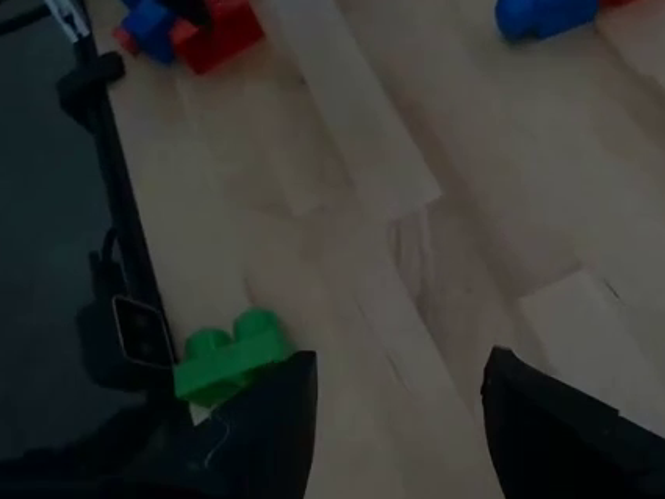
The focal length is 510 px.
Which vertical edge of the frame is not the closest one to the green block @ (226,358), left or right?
right
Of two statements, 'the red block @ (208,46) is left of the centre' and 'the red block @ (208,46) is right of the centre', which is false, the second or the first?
the second
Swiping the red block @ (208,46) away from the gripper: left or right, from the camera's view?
left
